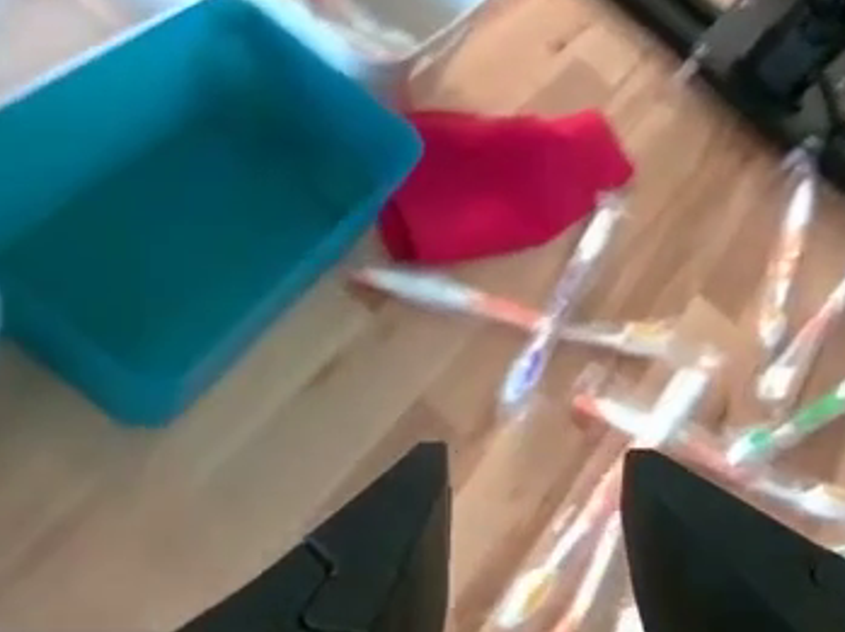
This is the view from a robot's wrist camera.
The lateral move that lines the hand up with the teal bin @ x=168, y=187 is 15.6 centimeters left.
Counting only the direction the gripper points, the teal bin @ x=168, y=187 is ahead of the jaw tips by 29.4 centimeters.
